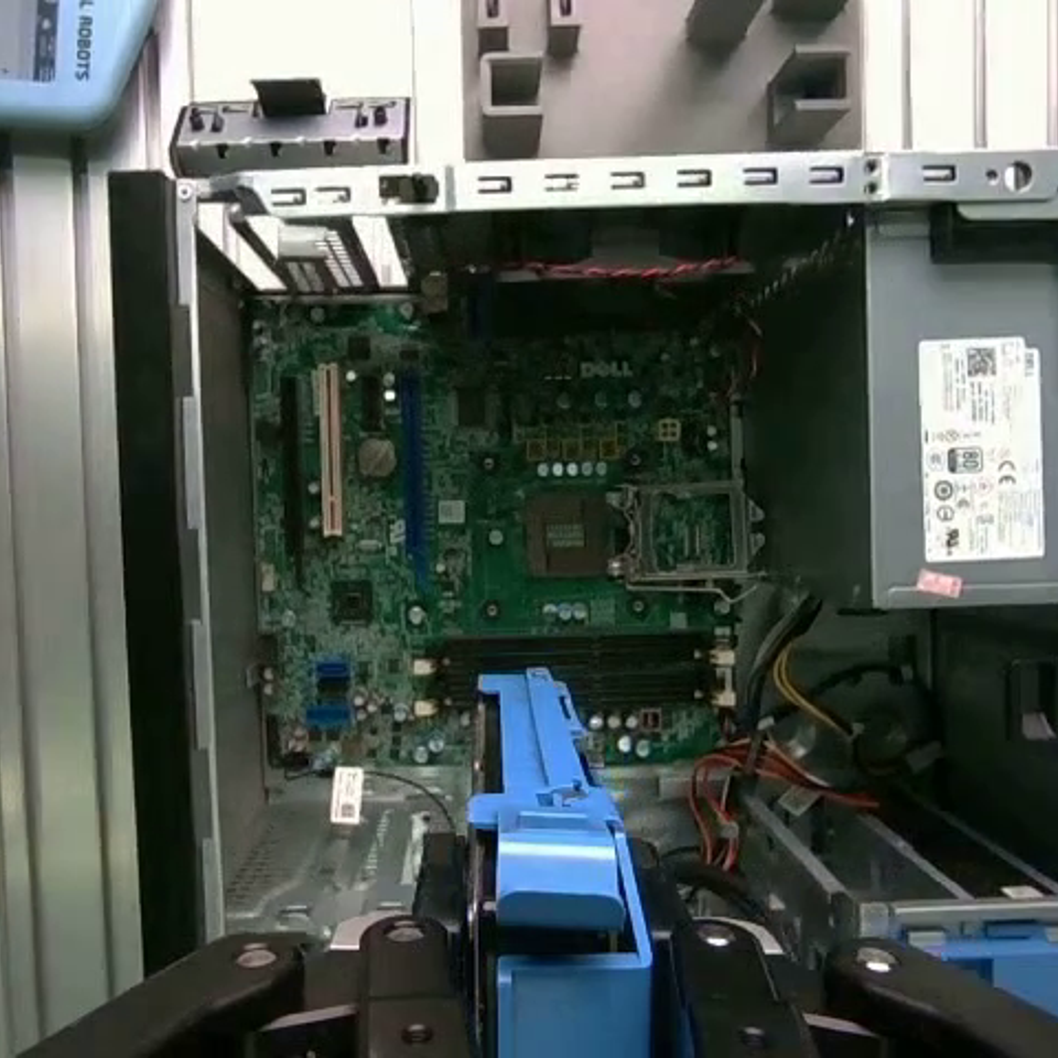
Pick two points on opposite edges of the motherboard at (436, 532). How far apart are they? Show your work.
True span ≈ 24.6 cm
Edges: (257, 534), (751, 530)
Apparent span = √((751 - 257)² + (534 - 530)²) = 494 px
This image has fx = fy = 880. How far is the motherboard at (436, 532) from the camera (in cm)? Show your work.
Depth = focal length × true span / apparent span = 880 × 24.6 / 494 = 43.8 cm
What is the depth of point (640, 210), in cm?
28.8
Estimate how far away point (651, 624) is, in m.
0.447
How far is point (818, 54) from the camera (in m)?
0.410
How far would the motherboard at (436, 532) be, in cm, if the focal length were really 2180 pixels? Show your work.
Depth = focal length × true span / apparent span = 2180 × 24.6 / 494 = 108.6 cm
